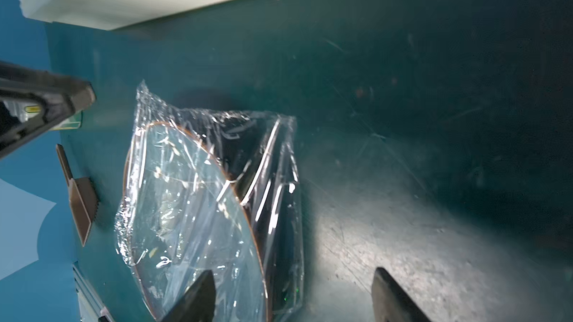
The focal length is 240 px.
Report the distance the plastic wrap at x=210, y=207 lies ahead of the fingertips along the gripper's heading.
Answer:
About 7.4 cm.
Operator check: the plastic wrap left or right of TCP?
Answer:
Hmm, left.
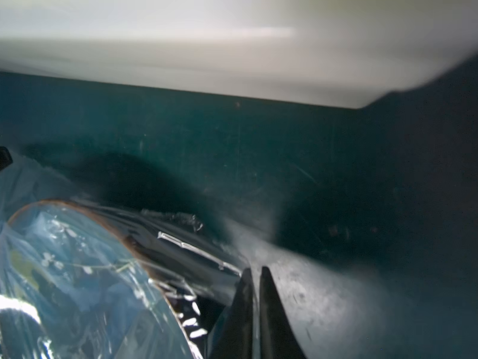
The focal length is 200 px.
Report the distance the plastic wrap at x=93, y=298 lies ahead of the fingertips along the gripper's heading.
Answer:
About 1.0 cm.
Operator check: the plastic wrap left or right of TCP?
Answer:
Hmm, left.
